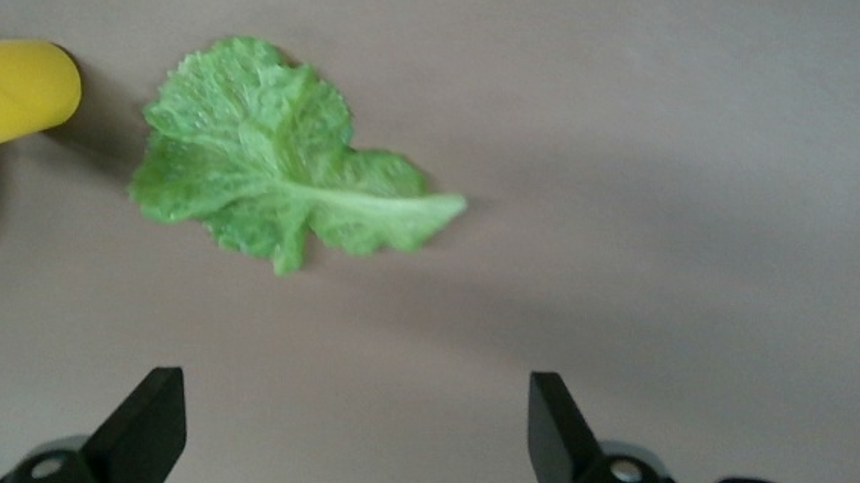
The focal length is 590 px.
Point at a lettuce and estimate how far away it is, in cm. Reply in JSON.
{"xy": [249, 157], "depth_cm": 30.2}
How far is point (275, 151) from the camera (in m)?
0.299
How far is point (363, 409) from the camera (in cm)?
36.2
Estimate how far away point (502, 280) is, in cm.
33.9
